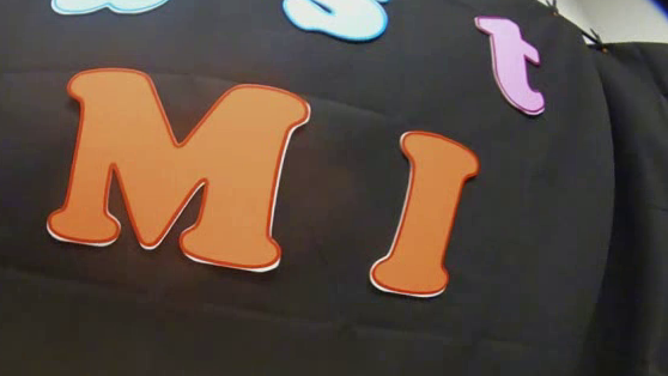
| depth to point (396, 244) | 59.6 centimeters |
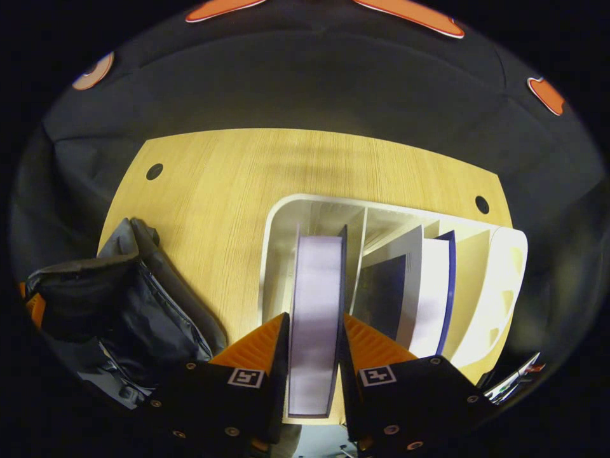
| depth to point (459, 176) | 39.2 centimeters |
